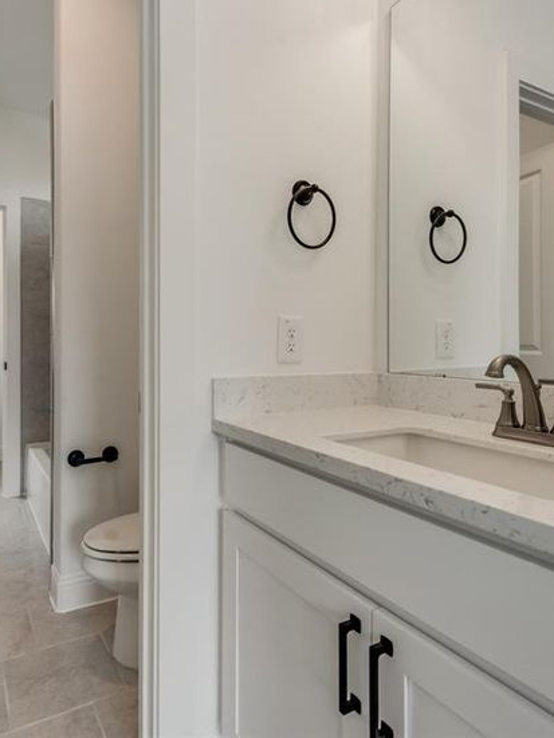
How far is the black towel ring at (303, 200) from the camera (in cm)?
126.2
